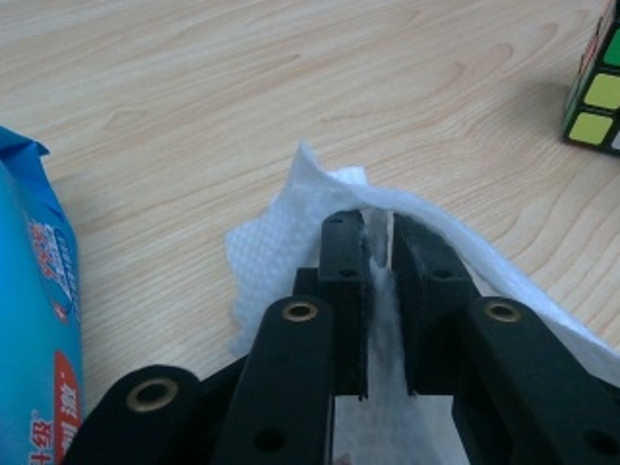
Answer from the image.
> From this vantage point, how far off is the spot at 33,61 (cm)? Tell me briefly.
It's roughly 24.2 cm from the lens.
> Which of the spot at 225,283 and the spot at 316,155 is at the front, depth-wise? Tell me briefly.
Closer: the spot at 225,283
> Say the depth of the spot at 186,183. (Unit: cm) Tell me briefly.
18.3 cm, roughly.
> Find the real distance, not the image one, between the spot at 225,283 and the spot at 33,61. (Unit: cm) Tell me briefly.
Roughly 19.0 cm in a straight line.
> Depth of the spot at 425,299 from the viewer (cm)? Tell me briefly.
Its depth is about 7.4 cm.
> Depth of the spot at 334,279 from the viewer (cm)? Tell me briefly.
The camera is 7.8 cm from the spot at 334,279.
